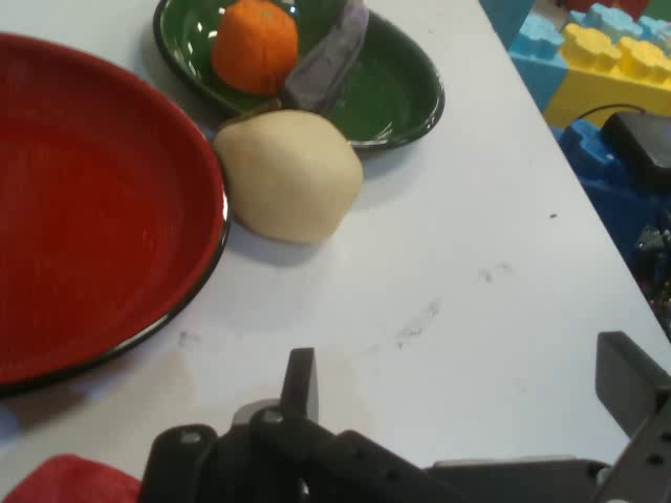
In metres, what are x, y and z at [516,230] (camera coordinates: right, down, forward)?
(0.132, -0.015, 0.467)

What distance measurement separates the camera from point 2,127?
0.369 metres

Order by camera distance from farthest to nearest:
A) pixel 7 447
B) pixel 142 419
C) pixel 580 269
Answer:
1. pixel 580 269
2. pixel 142 419
3. pixel 7 447

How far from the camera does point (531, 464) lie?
0.110 metres

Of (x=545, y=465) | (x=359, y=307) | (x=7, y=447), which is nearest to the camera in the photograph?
(x=545, y=465)

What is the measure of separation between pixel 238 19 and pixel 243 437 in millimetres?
383

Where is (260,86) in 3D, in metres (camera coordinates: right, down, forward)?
(-0.056, -0.121, 0.467)

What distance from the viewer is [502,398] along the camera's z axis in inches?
13.99

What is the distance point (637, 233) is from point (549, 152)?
65.0 centimetres

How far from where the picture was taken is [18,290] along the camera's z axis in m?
0.302

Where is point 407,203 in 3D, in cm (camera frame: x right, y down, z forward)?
(5.0, -3.3, 44.7)

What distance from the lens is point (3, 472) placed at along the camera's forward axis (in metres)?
0.252

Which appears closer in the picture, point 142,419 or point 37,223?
point 142,419

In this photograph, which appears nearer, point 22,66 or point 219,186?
point 219,186

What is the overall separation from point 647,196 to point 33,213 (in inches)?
38.79

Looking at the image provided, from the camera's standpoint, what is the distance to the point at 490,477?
10.8cm

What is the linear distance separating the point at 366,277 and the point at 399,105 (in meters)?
0.190

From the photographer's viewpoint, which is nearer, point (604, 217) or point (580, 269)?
point (580, 269)

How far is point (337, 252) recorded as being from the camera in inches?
15.49

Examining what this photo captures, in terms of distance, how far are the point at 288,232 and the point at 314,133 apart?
0.191 ft

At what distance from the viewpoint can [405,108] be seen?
513mm

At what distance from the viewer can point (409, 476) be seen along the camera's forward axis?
103 mm

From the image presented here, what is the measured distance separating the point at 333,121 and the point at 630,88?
1160mm
